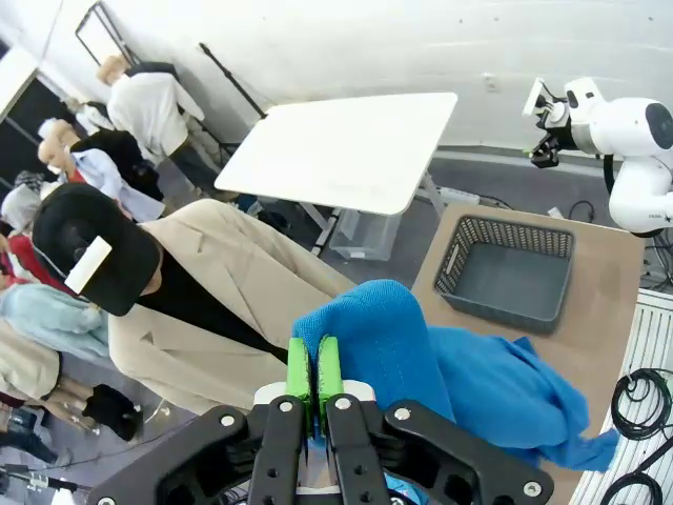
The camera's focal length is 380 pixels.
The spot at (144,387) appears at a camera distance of 276.2 cm.
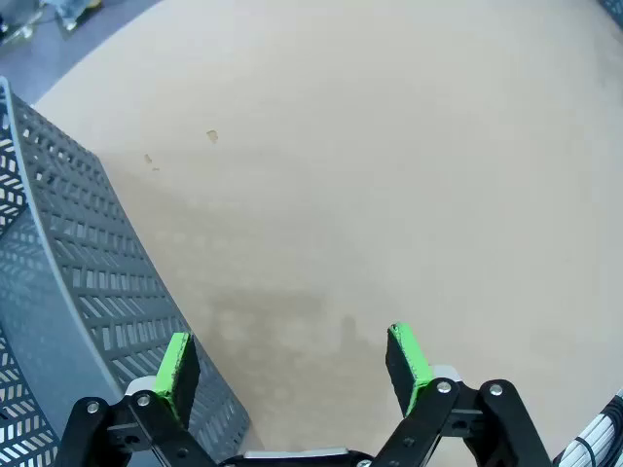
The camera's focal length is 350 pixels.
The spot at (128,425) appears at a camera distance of 8.5 cm.
